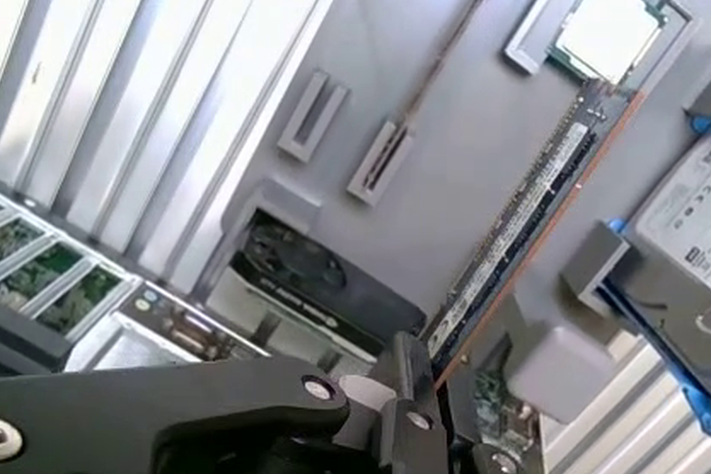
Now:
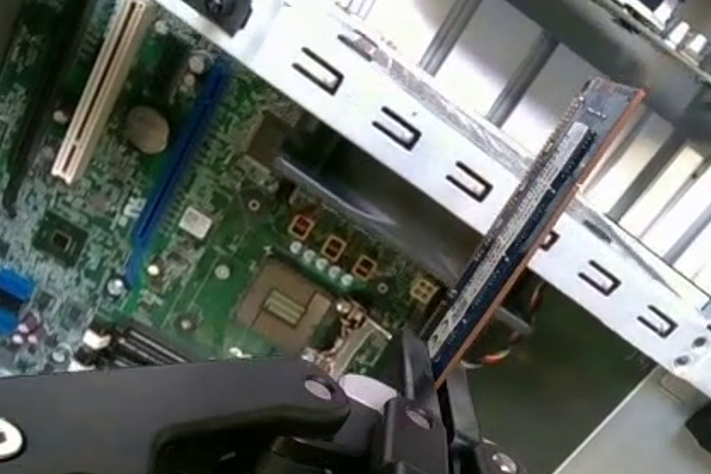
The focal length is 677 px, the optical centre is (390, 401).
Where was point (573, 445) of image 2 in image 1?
out of view
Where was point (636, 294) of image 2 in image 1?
out of view
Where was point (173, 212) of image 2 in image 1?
hidden
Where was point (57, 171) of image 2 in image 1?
out of view
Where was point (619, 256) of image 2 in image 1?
out of view
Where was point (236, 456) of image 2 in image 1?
on the gripper
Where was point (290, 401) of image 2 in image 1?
on the gripper
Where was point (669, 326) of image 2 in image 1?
out of view
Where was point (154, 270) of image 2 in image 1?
out of view
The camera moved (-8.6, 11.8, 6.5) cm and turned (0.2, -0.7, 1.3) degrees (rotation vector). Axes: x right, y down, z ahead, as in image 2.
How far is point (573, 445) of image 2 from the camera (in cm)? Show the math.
In image 1: out of view, so can't triangulate
Depth by eye ≈ 23.1 cm
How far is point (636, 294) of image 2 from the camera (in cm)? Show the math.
In image 1: out of view, so can't triangulate
Depth by eye ≈ 18.3 cm
